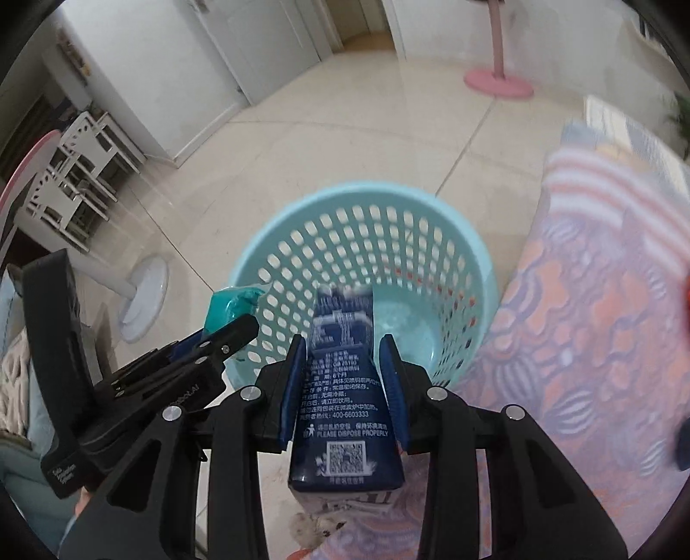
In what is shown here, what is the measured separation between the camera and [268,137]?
43.65 inches

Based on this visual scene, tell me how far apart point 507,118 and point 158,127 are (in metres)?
1.824

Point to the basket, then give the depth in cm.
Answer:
(358, 203), 29.7 cm

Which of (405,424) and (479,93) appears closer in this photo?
(405,424)

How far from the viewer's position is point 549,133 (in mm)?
663

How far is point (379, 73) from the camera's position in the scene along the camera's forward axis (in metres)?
1.180

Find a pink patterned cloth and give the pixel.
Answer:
(582, 328)

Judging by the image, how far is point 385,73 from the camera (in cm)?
116.4

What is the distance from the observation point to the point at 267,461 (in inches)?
18.12

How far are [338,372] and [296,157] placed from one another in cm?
99.5

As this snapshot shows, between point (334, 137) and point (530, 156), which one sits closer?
point (530, 156)

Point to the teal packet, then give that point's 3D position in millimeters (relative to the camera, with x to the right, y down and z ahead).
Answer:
(229, 308), at (-83, 21, 178)

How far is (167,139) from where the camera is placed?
3.942 ft

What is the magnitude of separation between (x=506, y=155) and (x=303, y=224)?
0.743 meters

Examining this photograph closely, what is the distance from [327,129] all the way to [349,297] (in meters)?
1.060

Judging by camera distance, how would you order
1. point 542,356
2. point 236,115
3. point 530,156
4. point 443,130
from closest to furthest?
point 542,356
point 530,156
point 443,130
point 236,115

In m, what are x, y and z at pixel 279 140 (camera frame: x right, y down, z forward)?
(-0.293, -0.629, 1.055)

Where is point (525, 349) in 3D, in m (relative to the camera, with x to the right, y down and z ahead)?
(0.095, 0.036, 0.113)

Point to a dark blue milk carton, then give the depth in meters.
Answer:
(343, 388), 0.094 meters

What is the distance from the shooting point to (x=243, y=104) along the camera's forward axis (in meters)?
1.442

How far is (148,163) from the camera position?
1795 mm
